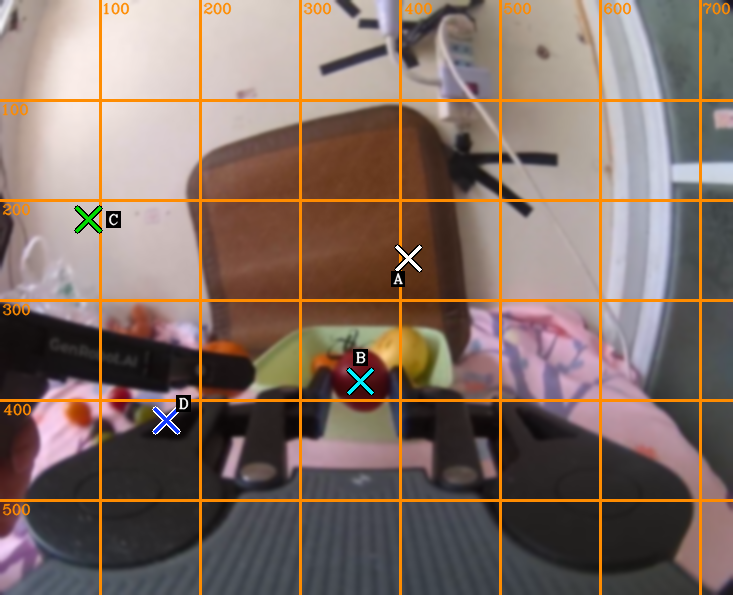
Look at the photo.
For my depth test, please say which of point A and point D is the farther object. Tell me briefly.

My answer is point A.

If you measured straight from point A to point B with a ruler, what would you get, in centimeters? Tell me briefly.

About 32.8 cm apart.

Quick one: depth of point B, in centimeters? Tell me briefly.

I'd estimate 13.0 cm.

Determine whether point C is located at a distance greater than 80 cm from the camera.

no

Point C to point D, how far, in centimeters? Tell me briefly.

70.0 cm

